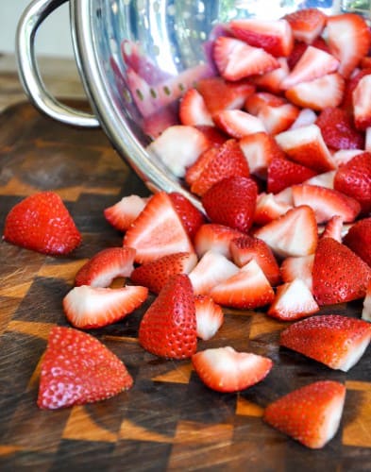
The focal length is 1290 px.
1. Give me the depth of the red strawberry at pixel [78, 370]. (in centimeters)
I'd say 44.8 centimeters.
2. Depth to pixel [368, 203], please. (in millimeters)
I'd estimate 552 millimeters.
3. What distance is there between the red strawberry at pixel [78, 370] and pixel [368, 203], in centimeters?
About 16.7 centimeters apart.
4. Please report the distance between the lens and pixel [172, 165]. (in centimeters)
Looks like 57.0 centimeters.
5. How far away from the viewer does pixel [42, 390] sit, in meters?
I'd say 0.447 meters.
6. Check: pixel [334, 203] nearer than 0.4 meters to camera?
No
